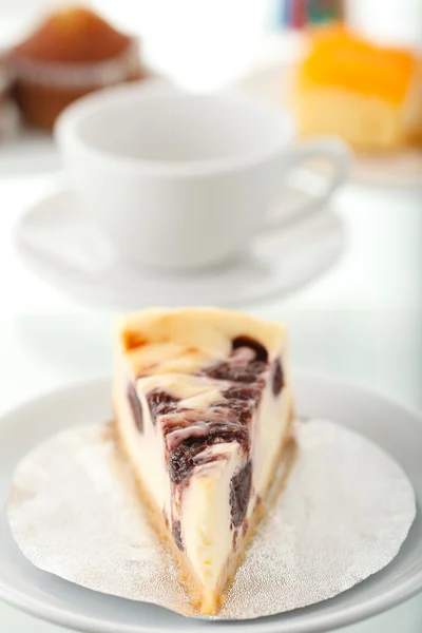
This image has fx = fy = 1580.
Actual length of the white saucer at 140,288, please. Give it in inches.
5.0 in
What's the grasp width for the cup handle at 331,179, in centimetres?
2.2 cm
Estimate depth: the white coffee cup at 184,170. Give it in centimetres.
62.4 cm
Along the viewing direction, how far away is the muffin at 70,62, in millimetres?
783 mm
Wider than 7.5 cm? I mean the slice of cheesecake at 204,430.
no
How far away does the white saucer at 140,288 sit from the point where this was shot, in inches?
25.0 in
